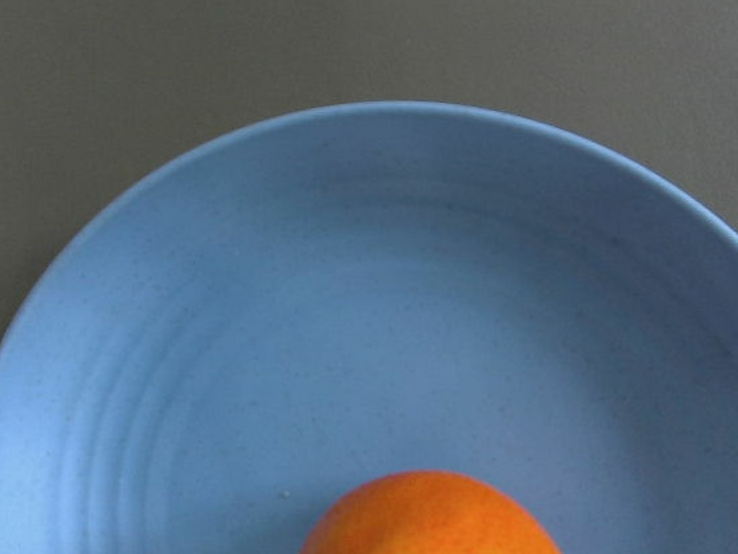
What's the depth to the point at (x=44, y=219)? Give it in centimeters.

19.2 cm

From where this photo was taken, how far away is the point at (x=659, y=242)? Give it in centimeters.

14.5 cm

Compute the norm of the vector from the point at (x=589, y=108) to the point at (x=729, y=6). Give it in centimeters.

4.4 cm

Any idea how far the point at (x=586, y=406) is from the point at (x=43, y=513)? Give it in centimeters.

15.2 cm

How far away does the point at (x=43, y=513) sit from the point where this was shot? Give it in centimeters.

17.5 cm

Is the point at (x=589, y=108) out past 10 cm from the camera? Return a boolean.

true

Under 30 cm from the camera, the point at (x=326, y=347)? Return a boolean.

true

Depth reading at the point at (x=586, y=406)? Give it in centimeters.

16.3 cm

